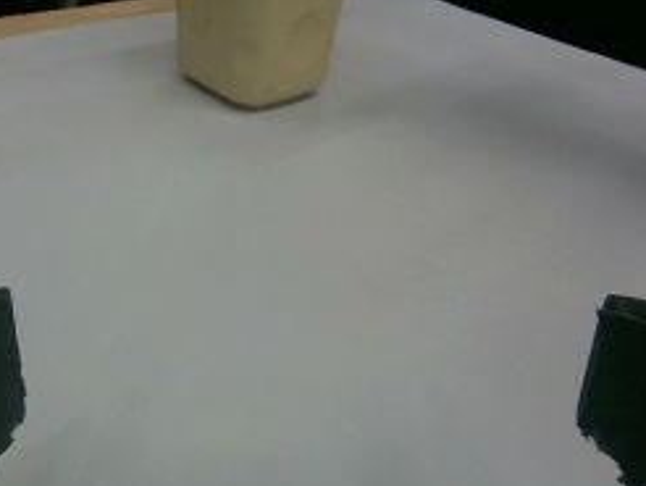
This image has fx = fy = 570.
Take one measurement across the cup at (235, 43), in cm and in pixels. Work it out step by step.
True span: about 9.8 cm
Edges: (177, 43), (332, 43)
Span in the image = 332 - 177 = 155 px
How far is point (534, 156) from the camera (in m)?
0.357
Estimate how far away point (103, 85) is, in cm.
36.3
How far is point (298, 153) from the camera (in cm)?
32.5
